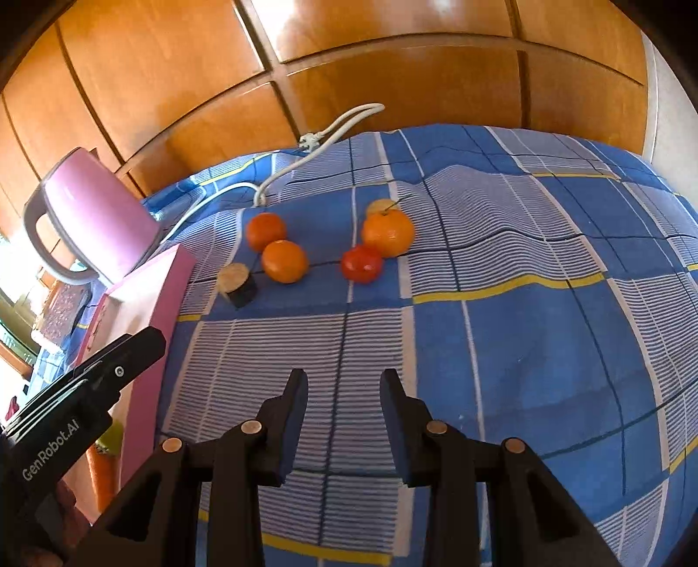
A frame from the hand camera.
Question: Judging by depth only, is the red tomato @ (361, 263) nearer to the viewer than the pink-rimmed box @ (148, 301)?
Answer: yes

Question: What depth does the camera see the tan-topped dark muffin @ (238, 284) at? I need it in centimetres. Say it as you would aloud.
Answer: twenty centimetres

Question: Which is at a greater distance from the camera, the surface at (303, 256) or the surface at (398, 172)?
Answer: the surface at (398, 172)

Question: Let me know the depth of the surface at (565, 342). I need it in centimetres. Say it as you would aloud.
Answer: twelve centimetres

Question: Compare the surface at (258, 154) with the surface at (203, 312): which one is closer to the camera?
Answer: the surface at (203, 312)

